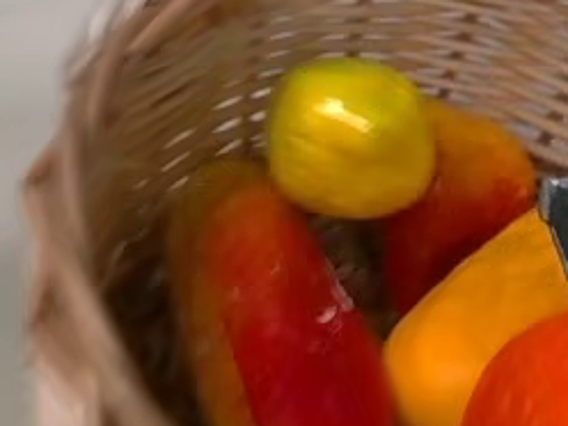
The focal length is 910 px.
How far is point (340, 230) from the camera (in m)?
0.30
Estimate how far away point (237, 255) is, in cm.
23.7
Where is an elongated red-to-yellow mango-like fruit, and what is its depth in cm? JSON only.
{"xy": [269, 333], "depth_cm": 21.7}
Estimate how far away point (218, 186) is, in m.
0.26
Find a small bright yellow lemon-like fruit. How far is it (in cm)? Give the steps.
Location: (353, 136)
Edges: (269, 138), (436, 138)
Size in the image = 436 - 269 = 167 px
Actual size ~ 4.7 cm
Depth = focal length * actual size / size in the image = 910 * 4.7 / 167 = 25.6 cm
